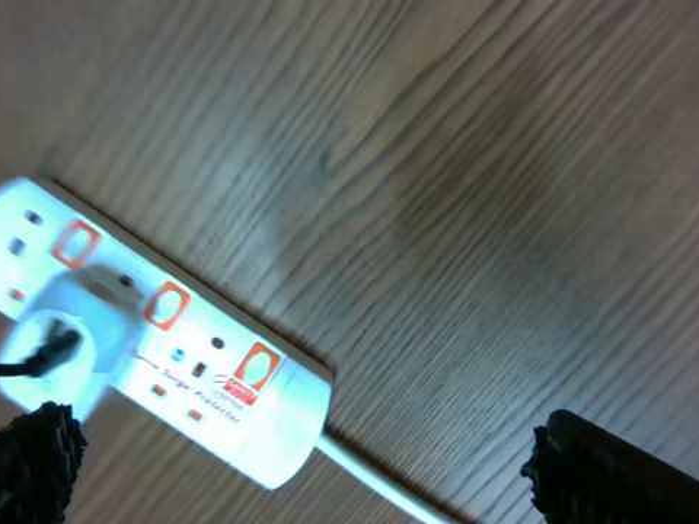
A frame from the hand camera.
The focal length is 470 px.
[INFO] gripper approach distance the socket strip: 11.6 cm
[INFO] the socket strip L/R of the fingertips: left
